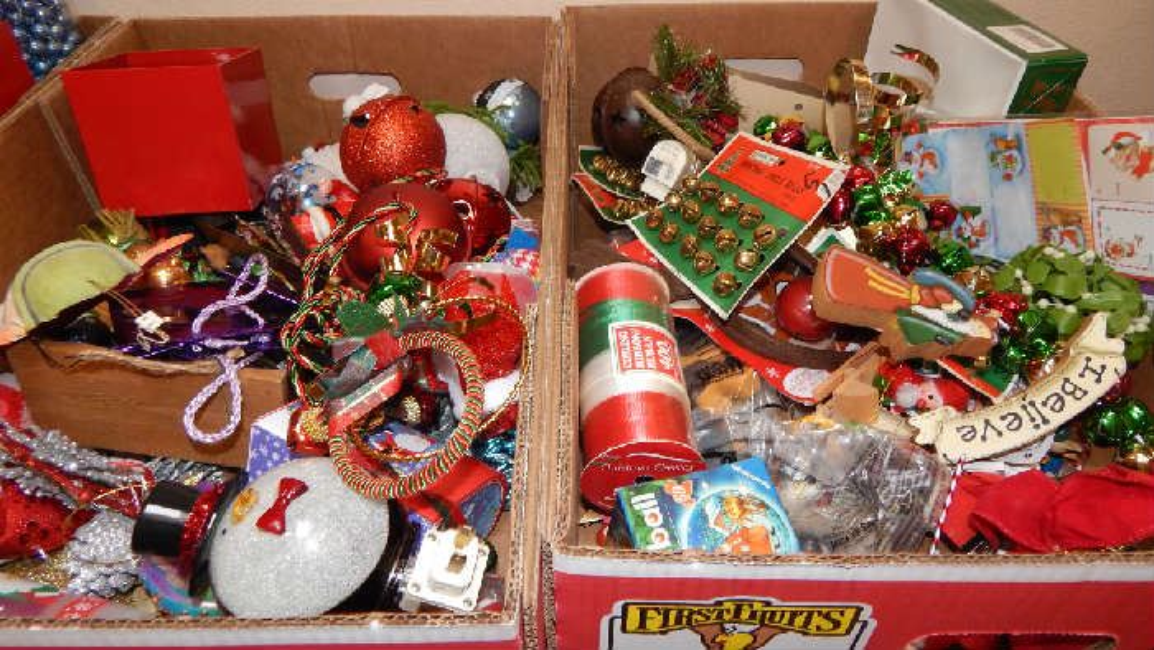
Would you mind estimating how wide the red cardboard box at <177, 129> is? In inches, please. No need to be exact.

5 inches

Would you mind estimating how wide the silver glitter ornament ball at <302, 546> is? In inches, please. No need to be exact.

4 inches

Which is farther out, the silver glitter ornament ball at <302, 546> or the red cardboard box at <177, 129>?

the red cardboard box

